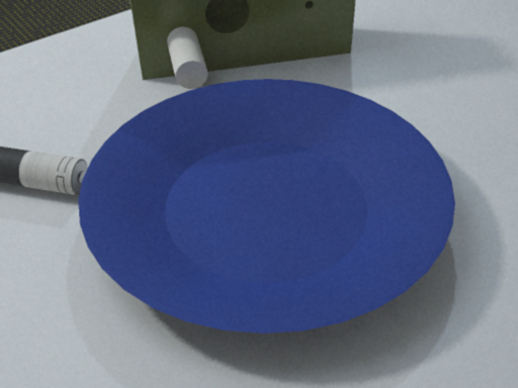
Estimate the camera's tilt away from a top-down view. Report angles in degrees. 47
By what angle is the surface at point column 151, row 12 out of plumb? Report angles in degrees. 0
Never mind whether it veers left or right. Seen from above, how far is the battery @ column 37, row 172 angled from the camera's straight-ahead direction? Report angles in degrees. 76
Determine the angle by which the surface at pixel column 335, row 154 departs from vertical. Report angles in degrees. 66
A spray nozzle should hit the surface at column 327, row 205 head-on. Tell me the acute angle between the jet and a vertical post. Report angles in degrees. 0
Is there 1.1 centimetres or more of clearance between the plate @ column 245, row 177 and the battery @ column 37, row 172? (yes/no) no
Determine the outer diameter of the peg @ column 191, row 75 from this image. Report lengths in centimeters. 1.8
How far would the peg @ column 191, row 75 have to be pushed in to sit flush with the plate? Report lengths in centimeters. 3.9
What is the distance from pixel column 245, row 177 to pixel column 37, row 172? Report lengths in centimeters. 10.1
